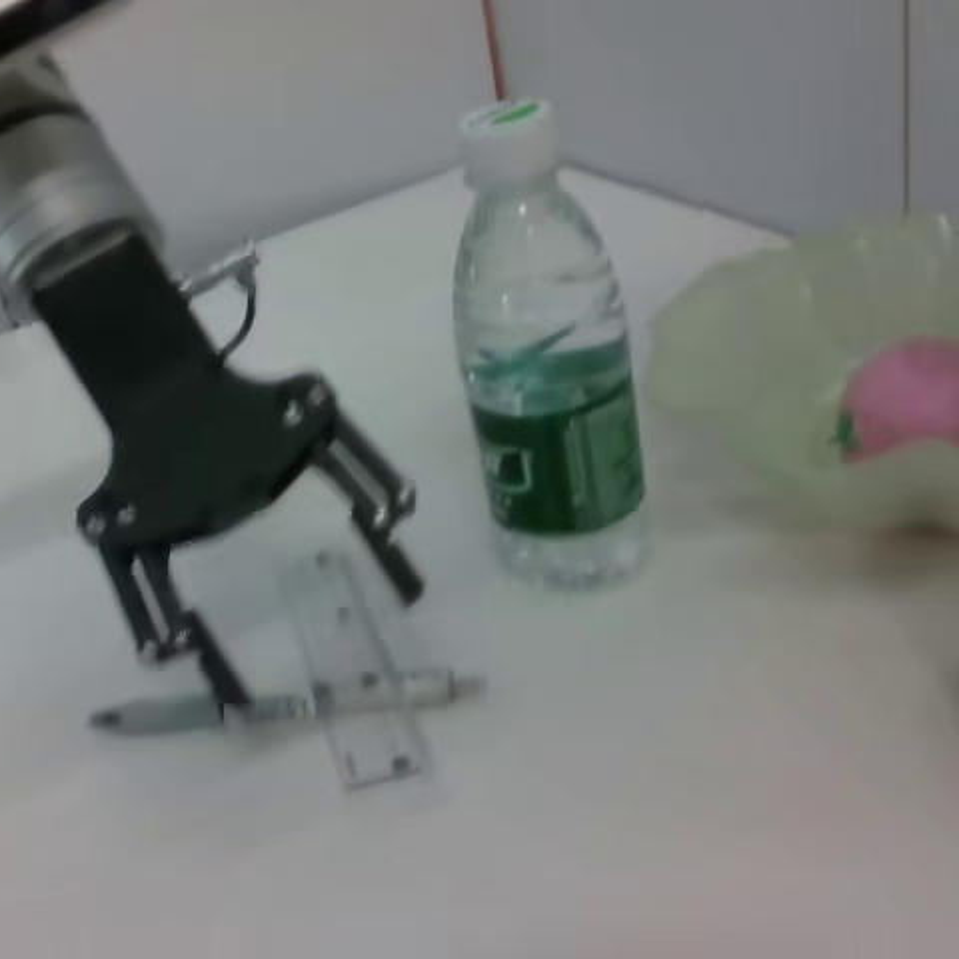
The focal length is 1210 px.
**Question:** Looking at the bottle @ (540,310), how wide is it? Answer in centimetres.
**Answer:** 5.7

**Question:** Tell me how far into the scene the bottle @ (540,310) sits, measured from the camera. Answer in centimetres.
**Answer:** 40.0

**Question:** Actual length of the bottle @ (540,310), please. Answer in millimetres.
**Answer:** 177

